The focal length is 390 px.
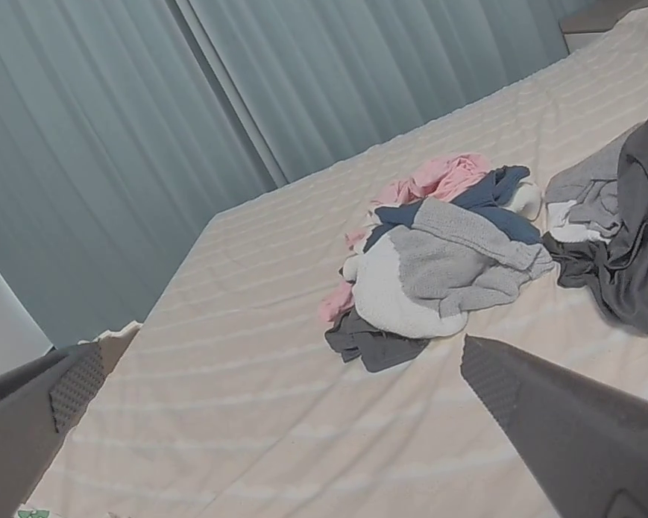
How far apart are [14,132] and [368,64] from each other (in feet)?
5.234

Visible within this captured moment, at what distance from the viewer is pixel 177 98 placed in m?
1.345

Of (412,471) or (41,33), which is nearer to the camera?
(412,471)

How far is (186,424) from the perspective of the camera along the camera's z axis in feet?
1.843

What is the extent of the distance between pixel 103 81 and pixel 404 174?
124.3 centimetres

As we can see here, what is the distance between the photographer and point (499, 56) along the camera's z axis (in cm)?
132.2

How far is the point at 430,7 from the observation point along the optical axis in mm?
1219

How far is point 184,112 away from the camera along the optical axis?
1.376 m

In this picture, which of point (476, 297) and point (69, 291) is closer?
point (476, 297)

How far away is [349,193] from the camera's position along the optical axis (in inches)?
40.64

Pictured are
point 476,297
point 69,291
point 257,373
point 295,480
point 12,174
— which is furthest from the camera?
point 69,291

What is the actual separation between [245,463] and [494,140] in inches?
32.40

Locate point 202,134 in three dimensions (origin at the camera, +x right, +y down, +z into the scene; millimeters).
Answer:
(-481, -481, 1426)

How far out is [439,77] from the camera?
1352mm

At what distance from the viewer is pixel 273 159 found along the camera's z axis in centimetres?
146.1

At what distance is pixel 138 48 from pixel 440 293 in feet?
4.624

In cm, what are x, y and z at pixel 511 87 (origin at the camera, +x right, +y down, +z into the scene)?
(61.1, -50.5, 108.9)

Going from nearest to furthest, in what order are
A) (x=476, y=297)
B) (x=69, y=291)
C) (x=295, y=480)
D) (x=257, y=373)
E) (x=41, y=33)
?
(x=295, y=480)
(x=476, y=297)
(x=257, y=373)
(x=41, y=33)
(x=69, y=291)

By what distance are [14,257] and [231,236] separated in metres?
1.392

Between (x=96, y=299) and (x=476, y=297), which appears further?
(x=96, y=299)

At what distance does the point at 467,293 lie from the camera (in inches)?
19.57

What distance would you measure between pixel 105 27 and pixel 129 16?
0.117 m

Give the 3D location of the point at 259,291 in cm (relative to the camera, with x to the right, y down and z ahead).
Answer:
(-13.1, 7.0, 81.2)
